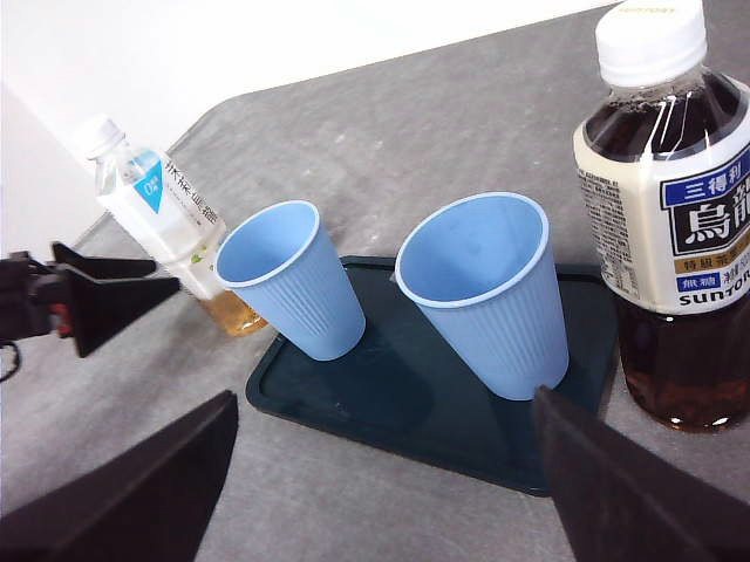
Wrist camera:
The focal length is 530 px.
If the tray at (400, 395) were picked up and set down at the dark tea bottle at (662, 152), it would have traveled across the image to the right.
camera-frame move from the tray at (400, 395) to the blue cup at (475, 266): 4 centimetres right, 9 centimetres up and 4 centimetres back
Pushing the dark tea bottle at (662, 152) to the tray at (400, 395) moves it, in depth from the camera, farther
Considering only the image's vertical axis, the way the dark tea bottle at (662, 152) lies from the tray at (400, 395) is up.
